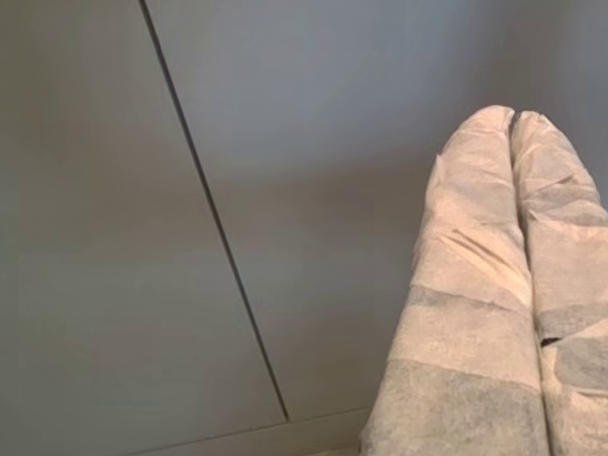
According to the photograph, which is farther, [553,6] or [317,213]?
[317,213]

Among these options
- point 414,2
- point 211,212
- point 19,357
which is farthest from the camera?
point 19,357

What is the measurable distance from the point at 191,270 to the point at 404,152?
249mm

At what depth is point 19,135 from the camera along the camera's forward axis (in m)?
0.625

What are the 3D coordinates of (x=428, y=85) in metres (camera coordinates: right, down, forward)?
(0.105, -0.124, 0.622)

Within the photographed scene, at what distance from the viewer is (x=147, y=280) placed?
0.777 meters

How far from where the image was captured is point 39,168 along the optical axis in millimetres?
652

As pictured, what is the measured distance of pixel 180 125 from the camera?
0.633 meters

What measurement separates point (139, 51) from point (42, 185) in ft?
0.537

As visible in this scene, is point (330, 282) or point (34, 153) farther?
point (330, 282)

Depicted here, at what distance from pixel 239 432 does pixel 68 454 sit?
207 mm

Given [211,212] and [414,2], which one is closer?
[414,2]

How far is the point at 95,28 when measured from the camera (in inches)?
21.97

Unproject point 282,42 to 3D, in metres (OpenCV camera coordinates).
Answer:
(-0.018, -0.146, 0.579)

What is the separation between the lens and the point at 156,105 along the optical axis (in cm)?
61.5

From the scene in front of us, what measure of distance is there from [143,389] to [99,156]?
37.2 cm

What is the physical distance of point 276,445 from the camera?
1.079 meters

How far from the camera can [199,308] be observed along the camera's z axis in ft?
2.701

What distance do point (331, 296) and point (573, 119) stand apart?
33.2 centimetres

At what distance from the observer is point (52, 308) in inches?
31.20

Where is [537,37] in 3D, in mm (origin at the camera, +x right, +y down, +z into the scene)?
(195, -163, 593)

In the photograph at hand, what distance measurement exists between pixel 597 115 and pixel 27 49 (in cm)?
48.7

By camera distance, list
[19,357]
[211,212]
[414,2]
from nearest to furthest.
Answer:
[414,2] → [211,212] → [19,357]
